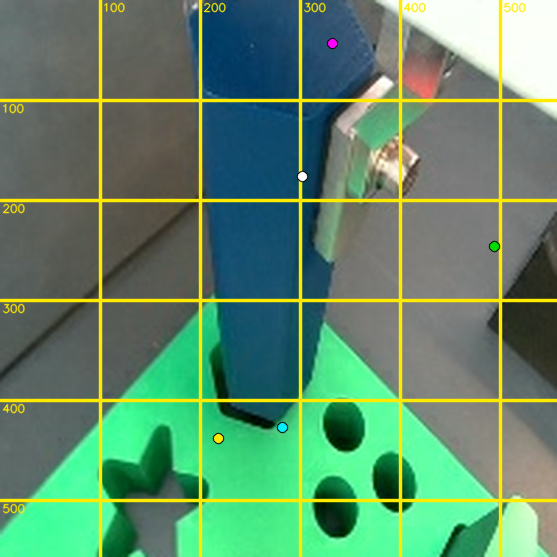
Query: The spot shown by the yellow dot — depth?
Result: 22.6 centimeters.
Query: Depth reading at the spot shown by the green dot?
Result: 35.2 centimeters.
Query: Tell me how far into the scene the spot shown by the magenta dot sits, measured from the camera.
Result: 12.0 centimeters.
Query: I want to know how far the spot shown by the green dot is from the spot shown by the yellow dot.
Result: 25.0 centimeters.
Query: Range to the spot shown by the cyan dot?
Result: 23.0 centimeters.
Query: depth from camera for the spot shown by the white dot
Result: 11.6 centimeters.
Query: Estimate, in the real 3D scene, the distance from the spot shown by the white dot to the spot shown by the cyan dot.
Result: 13.9 centimeters.
